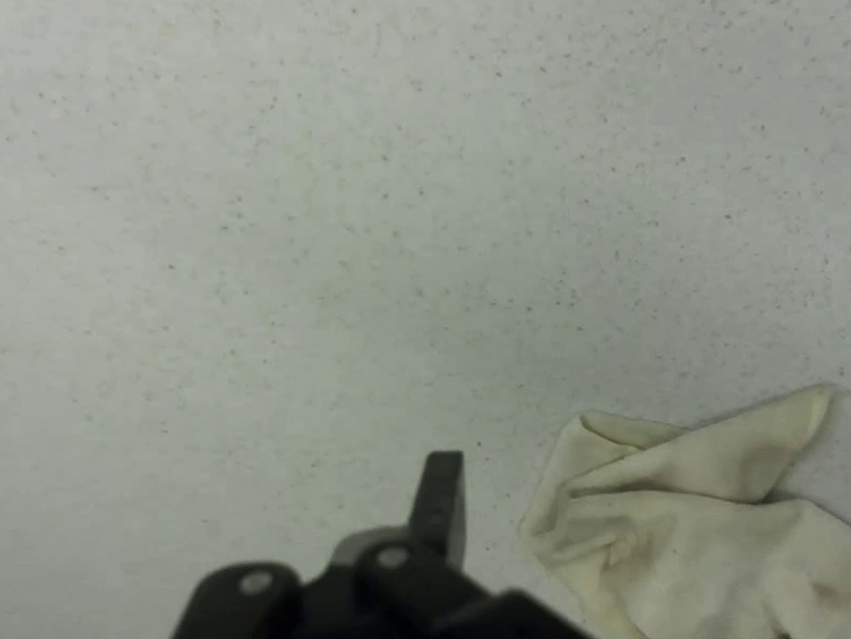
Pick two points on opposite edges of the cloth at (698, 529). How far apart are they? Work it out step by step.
True size: about 16.0 cm
Opposite edges: (533, 550), (830, 514)
Size in pixels = sqrt((830 - 533)^2 + (550 - 514)^2) = 299 px
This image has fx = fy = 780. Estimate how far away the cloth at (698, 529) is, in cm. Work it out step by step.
Depth = focal length * true size / size in pixels = 780 * 16.0 / 299 = 41.7 cm
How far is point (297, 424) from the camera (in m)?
0.429
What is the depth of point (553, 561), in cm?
44.7
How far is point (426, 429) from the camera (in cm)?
42.4
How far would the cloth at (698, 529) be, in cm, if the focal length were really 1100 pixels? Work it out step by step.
Depth = focal length * true size / size in pixels = 1100 * 16.0 / 299 = 58.9 cm
